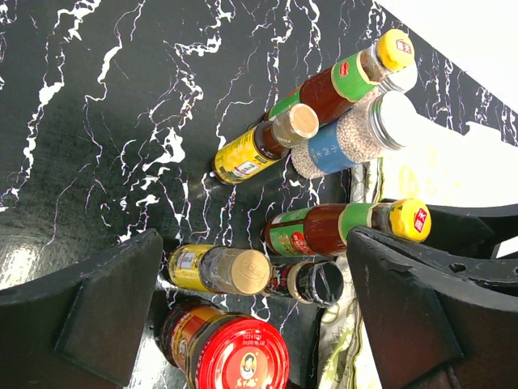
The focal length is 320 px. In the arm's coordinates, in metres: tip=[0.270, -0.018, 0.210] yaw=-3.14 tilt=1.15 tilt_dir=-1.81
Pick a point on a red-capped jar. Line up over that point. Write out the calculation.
Red-capped jar: pixel (223, 350)
Spot straight below the gripper: (170, 253)
Error right in the picture ≈ 0.014 m
Error up in the picture ≈ -0.065 m
Picture right, in the arm's axes = (cos(yaw), sin(yaw)) = (cos(-3.14), sin(-3.14)) = (-1.000, -0.002)
Picture up, in the arm's axes = (-sin(yaw), cos(yaw)) = (0.002, -1.000)
Move = error right × picture right + error up × picture up = 0.014 × (-1.000, -0.002) + (-0.065) × (0.002, -1.000) = (-0.014, 0.065) m
Goal = tip + move = (0.270, -0.018) + (-0.014, 0.065) = (0.256, 0.047) m
Length of the move = √((-0.014)² + 0.065²) = 0.066 m
Already lined up (within 0.02 m)? 0.066 ≥ 0.02, so no
